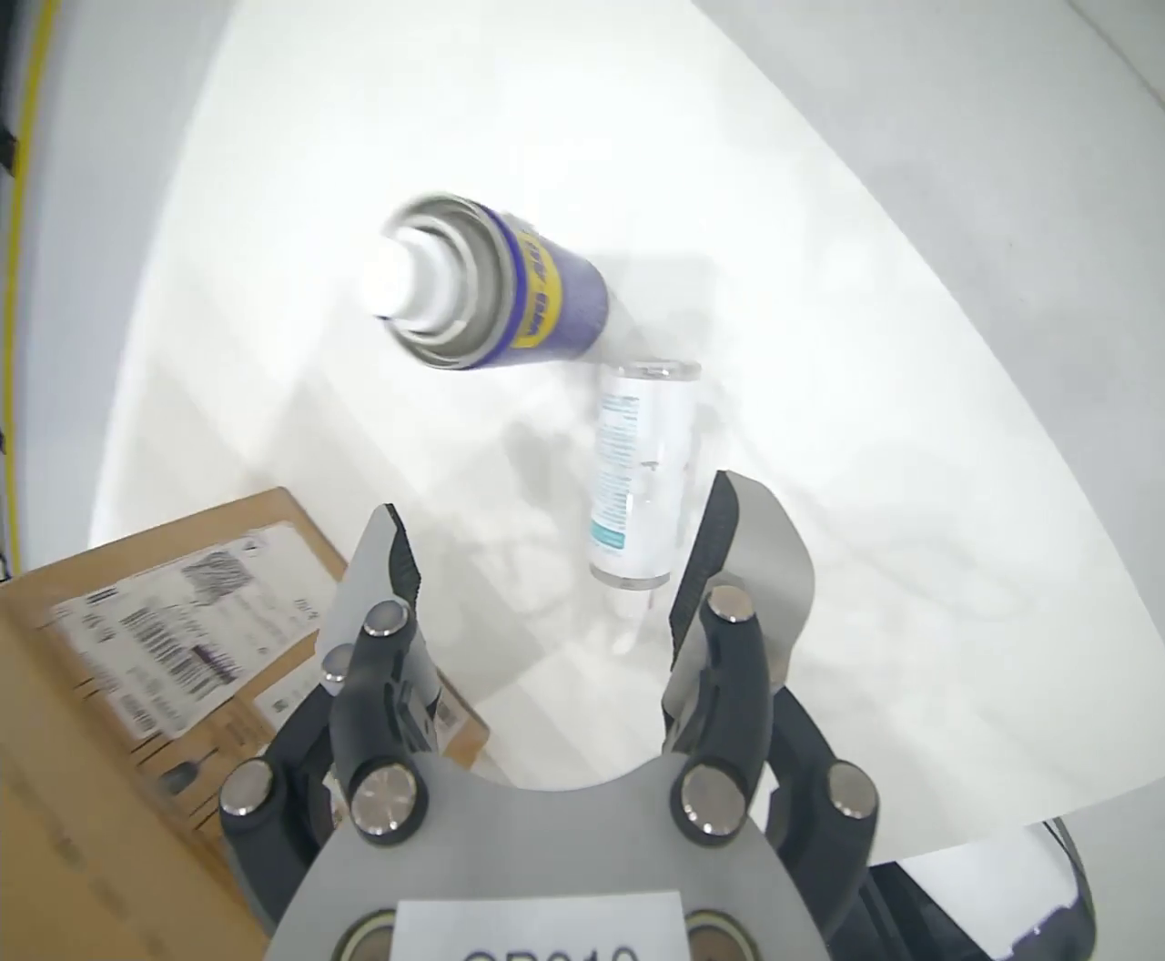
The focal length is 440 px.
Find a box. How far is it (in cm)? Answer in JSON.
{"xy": [147, 672], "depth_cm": 19.1}
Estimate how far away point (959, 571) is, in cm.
17.3
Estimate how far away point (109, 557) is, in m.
0.204
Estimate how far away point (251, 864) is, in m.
0.061
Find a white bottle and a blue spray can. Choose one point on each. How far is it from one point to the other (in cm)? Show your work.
White bottle: pixel (644, 431), depth ≈ 15.9 cm
Blue spray can: pixel (462, 281), depth ≈ 10.4 cm
Gap in the image plane ≈ 6.1 cm
Depth gap = 15.9 - 10.4 = 5.5 cm
Straight-line distance = √(gap in the image plane² + depth gap²) = √(6.1² + 5.5²) = 8.2 cm
